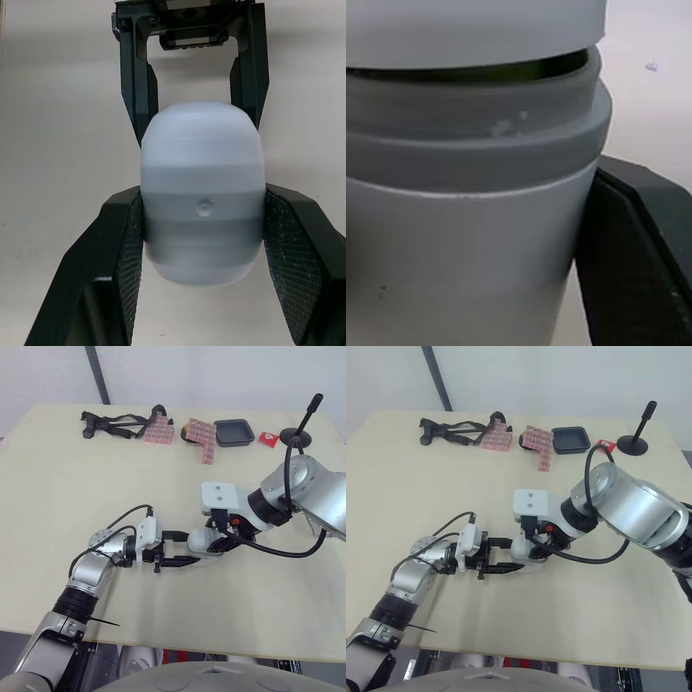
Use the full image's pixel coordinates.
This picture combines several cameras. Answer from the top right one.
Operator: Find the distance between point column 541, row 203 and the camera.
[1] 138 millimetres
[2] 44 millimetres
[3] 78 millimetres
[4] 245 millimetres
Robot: [3] 78 millimetres
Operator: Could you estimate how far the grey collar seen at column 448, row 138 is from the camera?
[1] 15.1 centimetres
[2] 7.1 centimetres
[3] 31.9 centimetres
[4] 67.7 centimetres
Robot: [2] 7.1 centimetres
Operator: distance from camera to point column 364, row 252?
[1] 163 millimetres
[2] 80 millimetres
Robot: [2] 80 millimetres
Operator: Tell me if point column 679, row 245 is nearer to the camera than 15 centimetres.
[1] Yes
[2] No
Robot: [1] Yes
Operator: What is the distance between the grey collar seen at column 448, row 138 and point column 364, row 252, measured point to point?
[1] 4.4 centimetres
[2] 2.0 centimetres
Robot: [2] 2.0 centimetres
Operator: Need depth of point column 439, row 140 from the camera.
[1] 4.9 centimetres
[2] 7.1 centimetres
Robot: [2] 7.1 centimetres
